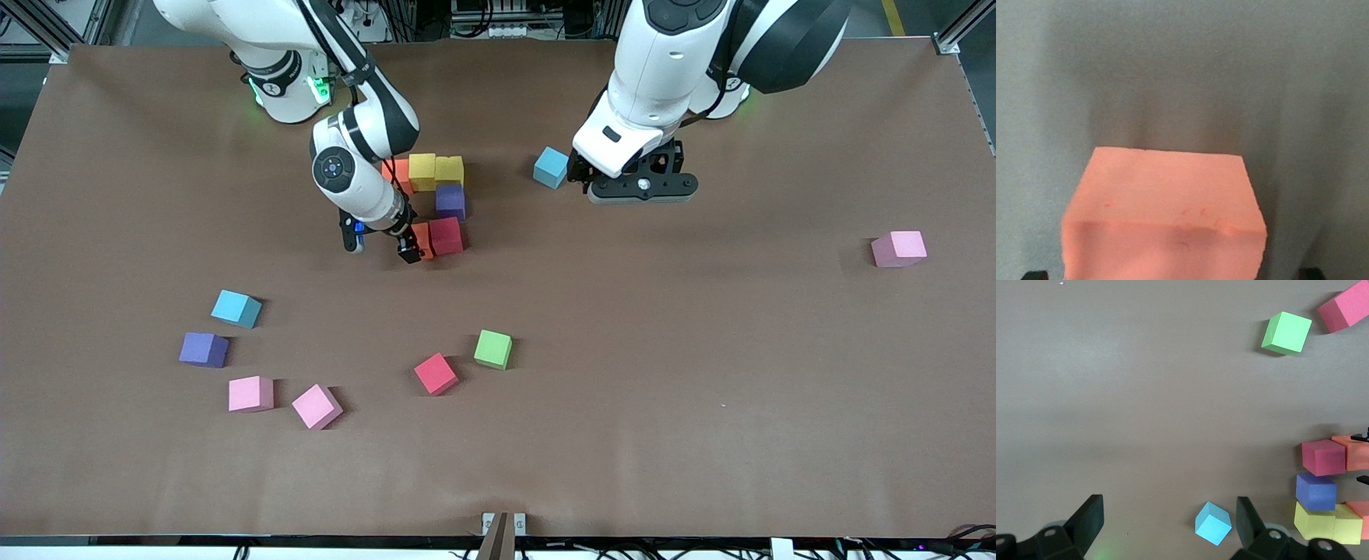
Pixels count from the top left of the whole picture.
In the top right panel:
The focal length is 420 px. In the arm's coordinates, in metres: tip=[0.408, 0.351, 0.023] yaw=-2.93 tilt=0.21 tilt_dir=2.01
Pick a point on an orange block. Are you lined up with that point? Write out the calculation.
Orange block: at (1161, 260)
Spot straight below the gripper: (1176, 276)
Error right in the image ~ -0.003 m
Error up in the image ~ 0.032 m
Image right, in the arm's axes = (cos(yaw), sin(yaw)) = (cos(-2.93), sin(-2.93)) = (-0.978, -0.210)
Image up, in the arm's axes = (-sin(yaw), cos(yaw)) = (0.210, -0.978)
Move = error right * image right + error up * image up = -0.003 * (-0.978, -0.210) + 0.032 * (0.210, -0.978) = (0.010, -0.031) m
Goal = tip + move = (0.408, 0.351) + (0.010, -0.031) = (0.418, 0.320) m
Length of the move = sqrt(0.010**2 + (-0.031)**2) = 0.033 m
Lined up (within 0.02 m)? 0.033 >= 0.02, so no
